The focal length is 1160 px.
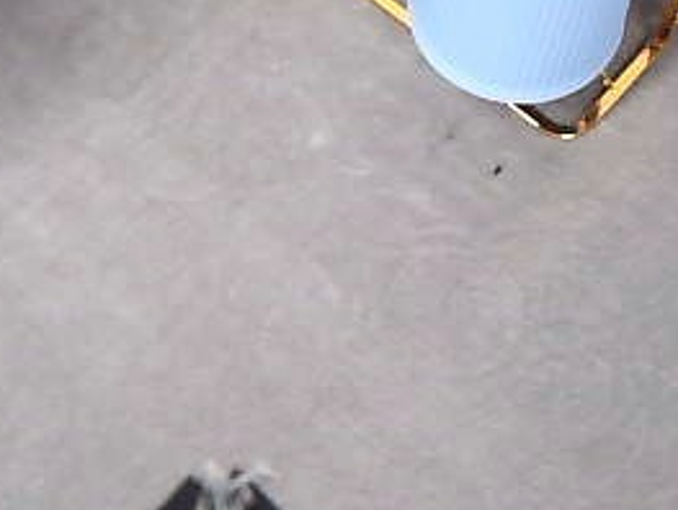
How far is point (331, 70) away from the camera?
49.6 cm

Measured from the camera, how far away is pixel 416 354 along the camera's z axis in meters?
0.456

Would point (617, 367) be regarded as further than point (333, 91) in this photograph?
No

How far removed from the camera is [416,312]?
462 millimetres

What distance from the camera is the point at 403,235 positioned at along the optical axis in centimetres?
47.2

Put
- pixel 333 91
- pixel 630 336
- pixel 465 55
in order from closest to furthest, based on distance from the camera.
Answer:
pixel 465 55 < pixel 630 336 < pixel 333 91

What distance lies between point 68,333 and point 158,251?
49 mm

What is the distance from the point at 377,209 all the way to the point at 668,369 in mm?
127

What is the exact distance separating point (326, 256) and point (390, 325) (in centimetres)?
3.8

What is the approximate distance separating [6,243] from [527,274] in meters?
0.210

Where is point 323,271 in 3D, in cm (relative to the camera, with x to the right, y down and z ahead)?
(-0.6, 0.7, 46.6)

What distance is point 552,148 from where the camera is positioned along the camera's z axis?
0.486 m

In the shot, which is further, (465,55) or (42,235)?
(42,235)

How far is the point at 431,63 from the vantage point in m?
0.458

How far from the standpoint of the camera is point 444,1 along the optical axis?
0.424m

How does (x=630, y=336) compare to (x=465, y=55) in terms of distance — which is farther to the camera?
(x=630, y=336)

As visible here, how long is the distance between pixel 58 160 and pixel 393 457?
184mm

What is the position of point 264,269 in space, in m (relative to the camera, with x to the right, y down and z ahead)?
(-0.030, 0.006, 0.466)

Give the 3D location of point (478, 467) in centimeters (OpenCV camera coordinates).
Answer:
(5.2, 8.0, 44.2)

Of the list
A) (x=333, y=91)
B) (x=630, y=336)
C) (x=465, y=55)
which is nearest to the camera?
(x=465, y=55)

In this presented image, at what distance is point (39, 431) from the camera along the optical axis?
0.440m

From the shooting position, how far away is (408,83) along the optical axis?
1.624 feet

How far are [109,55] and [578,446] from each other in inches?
9.89
